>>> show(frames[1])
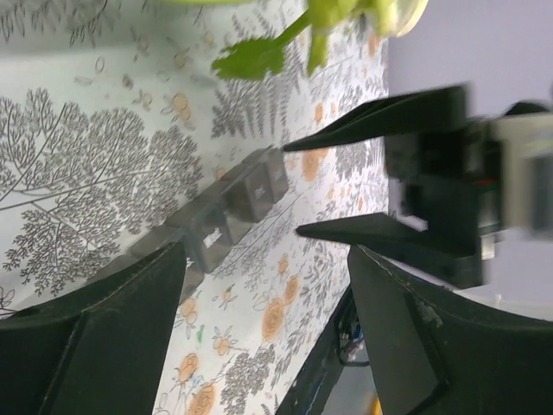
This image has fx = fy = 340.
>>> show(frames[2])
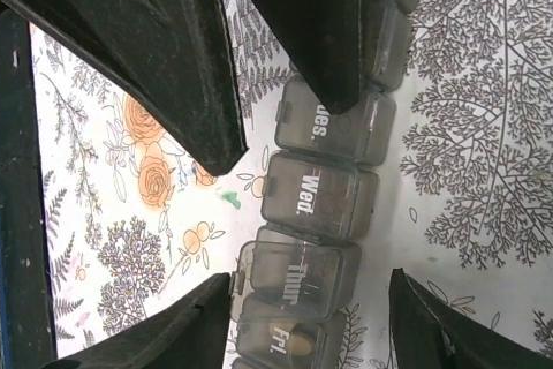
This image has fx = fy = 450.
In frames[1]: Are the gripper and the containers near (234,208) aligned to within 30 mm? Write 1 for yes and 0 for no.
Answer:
0
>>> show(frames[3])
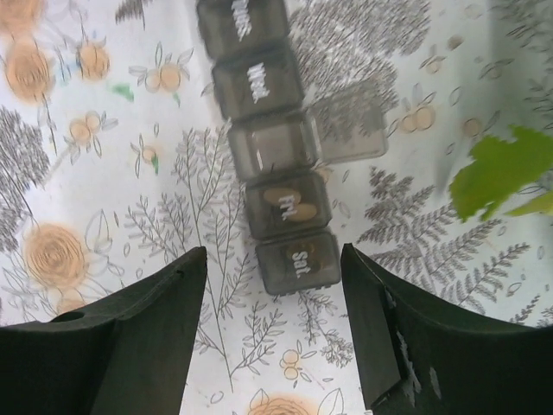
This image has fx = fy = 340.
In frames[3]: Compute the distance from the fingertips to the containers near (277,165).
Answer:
roughly 41 mm
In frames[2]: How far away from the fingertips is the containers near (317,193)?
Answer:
I estimate 34 mm.
